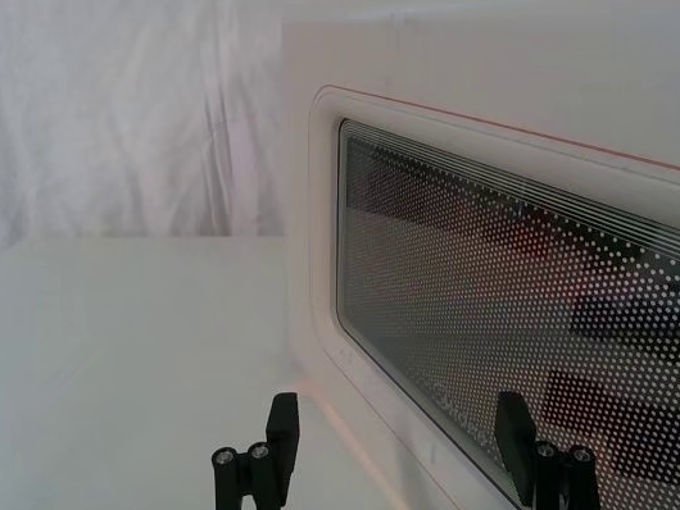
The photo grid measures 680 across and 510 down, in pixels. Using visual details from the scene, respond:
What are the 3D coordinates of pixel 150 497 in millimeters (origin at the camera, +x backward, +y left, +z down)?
(-291, 105, 135)

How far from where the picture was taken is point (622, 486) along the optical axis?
6.41 inches

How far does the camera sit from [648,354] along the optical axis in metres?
0.14

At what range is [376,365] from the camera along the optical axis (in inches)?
11.07

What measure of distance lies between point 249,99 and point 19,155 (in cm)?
29.7

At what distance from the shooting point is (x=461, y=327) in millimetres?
209

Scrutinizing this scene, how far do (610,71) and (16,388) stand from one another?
0.41 m

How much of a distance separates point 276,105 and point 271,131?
0.109 feet

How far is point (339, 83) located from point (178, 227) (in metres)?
0.51

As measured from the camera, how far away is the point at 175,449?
324 mm

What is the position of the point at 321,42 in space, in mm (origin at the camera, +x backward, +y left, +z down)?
(-253, 9, -107)

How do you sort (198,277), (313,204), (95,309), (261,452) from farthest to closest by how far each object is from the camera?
(198,277), (95,309), (313,204), (261,452)

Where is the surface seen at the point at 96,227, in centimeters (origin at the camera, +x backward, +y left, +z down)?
(-69.2, 32.3, -3.7)

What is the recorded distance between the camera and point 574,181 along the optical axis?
0.457ft

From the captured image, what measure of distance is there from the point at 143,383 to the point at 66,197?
15.78 inches

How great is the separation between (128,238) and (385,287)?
46.7cm

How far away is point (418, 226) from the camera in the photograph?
0.22 m

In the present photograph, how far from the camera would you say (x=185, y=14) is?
595 mm

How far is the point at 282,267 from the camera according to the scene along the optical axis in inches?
21.85

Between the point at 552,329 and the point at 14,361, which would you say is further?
the point at 14,361

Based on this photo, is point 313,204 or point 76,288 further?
point 76,288

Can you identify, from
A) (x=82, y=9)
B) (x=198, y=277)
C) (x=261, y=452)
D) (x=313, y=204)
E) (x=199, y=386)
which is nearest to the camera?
(x=261, y=452)

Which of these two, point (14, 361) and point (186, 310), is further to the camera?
point (186, 310)
